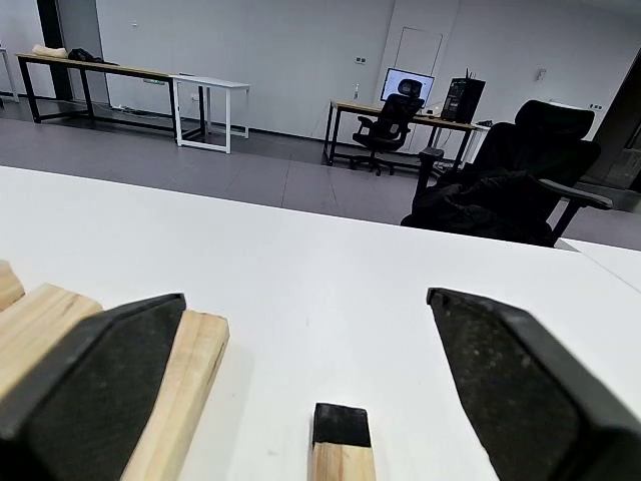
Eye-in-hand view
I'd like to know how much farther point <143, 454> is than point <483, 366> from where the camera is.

3.9 centimetres.

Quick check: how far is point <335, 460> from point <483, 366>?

8.0 centimetres.

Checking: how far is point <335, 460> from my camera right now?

12.0 centimetres.

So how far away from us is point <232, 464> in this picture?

12.4 centimetres.

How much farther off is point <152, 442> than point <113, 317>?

4.6 centimetres.

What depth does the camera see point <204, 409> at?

14.1 centimetres.

